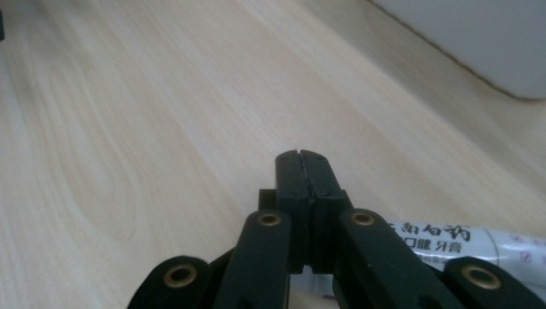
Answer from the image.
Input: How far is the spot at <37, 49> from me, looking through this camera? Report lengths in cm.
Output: 18.3
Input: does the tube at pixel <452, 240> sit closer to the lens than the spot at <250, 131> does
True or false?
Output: true
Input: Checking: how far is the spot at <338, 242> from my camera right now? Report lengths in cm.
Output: 7.3
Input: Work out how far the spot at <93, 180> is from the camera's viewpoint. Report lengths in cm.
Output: 14.1
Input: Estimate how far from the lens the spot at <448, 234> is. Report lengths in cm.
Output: 8.1
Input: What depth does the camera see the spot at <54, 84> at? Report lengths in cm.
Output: 16.9
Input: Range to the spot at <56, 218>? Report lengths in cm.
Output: 13.3
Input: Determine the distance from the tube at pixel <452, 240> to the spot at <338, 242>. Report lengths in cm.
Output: 3.5
